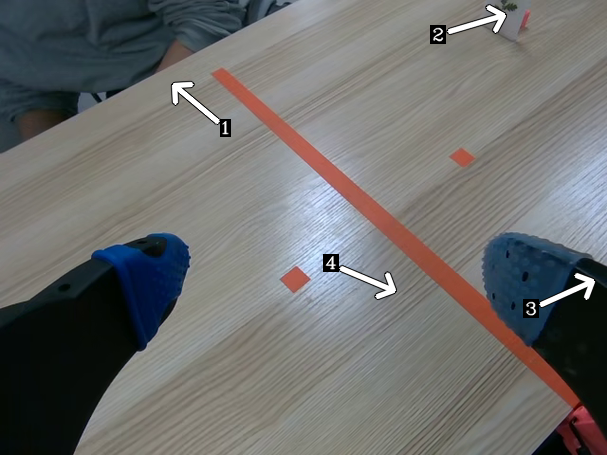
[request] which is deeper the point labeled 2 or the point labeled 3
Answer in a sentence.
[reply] Between the point labeled 2 and the point labeled 3, the object deeper in the scene is the point labeled 2.
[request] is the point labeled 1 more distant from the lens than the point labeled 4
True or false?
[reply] True.
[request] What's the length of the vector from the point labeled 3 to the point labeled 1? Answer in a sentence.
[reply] The straight-line distance between the point labeled 3 and the point labeled 1 is 54.4 cm.
